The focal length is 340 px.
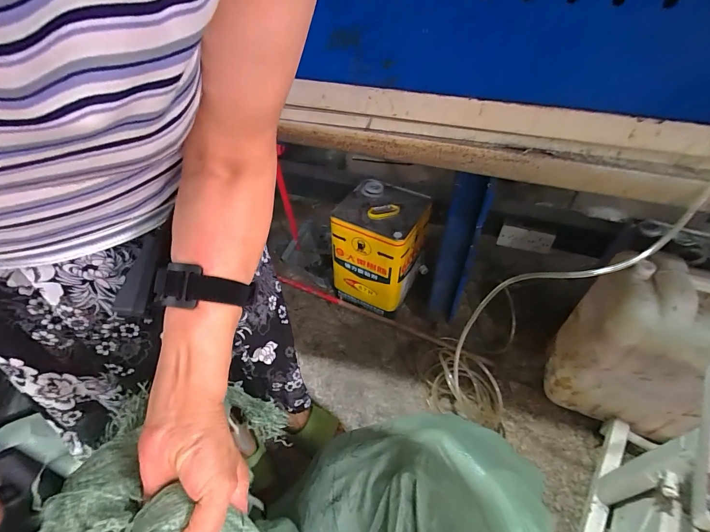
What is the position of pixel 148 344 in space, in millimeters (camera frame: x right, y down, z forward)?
(-252, 95, 420)

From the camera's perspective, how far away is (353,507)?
55.6cm

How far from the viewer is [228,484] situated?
0.809ft

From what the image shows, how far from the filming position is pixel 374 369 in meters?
0.983

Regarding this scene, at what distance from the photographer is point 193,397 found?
0.849 feet

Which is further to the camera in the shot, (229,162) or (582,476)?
(582,476)

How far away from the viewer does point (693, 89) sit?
1.281 ft

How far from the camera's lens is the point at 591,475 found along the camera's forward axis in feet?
2.559

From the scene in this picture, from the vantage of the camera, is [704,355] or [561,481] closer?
[704,355]

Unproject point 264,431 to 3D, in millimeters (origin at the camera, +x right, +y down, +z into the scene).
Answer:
(-113, 206, 428)

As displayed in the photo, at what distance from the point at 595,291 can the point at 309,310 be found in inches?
31.02

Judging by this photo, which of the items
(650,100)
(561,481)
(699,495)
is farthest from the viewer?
(561,481)

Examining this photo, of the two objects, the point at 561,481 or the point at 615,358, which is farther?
the point at 561,481

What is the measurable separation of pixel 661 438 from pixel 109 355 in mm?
1106

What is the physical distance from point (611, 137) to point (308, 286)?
94.4 cm

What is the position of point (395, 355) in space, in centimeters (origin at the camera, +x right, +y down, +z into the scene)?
(11.9, 26.5, 101.8)

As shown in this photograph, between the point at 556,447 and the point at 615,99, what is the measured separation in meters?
0.812

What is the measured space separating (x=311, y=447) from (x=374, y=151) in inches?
27.07

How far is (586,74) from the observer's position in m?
0.419

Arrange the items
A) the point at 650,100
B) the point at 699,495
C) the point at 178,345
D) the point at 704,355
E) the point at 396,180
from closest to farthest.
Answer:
the point at 178,345 → the point at 650,100 → the point at 699,495 → the point at 704,355 → the point at 396,180

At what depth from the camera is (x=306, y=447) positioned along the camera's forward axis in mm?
822

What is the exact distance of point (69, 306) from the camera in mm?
341

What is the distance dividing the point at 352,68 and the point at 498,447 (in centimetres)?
71.9
